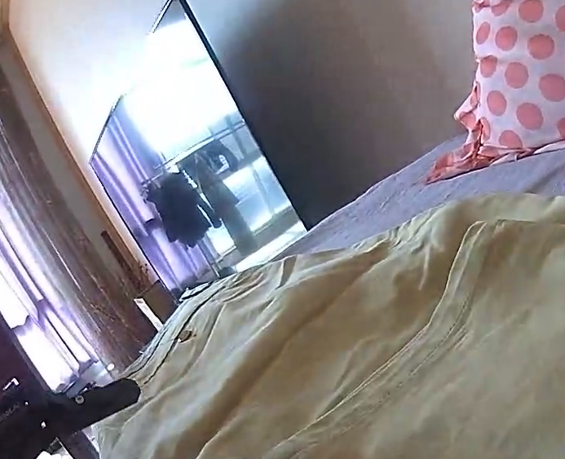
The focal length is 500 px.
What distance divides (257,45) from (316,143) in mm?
259

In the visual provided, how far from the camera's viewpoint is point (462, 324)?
8.20 inches

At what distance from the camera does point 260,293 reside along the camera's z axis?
1.216ft

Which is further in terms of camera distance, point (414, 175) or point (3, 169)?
point (3, 169)

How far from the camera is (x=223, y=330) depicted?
35.6 cm

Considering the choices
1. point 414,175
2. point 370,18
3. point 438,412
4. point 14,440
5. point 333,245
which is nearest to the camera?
point 438,412

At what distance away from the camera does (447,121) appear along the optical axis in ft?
2.534

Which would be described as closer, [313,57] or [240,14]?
[313,57]

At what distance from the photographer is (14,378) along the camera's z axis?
2.182ft

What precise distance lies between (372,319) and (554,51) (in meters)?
0.310

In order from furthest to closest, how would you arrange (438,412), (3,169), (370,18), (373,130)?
(3,169), (373,130), (370,18), (438,412)

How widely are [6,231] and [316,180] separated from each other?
322.6 cm

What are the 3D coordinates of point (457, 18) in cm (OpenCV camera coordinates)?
(22.9, -31.7, 65.6)

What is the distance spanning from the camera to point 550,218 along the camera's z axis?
232 mm

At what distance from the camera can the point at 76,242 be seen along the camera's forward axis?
316.9 cm

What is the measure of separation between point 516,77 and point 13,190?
333.6cm

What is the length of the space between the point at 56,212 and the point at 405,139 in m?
2.862

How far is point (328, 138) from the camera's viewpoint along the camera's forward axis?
1.028m

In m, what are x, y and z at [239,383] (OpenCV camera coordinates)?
(-0.026, 0.083, 0.268)

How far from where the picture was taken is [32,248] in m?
3.226

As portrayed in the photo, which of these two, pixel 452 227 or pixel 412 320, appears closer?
pixel 412 320

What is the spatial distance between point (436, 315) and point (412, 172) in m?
0.405

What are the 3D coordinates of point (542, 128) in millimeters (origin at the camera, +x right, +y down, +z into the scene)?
(228, -102, 410)
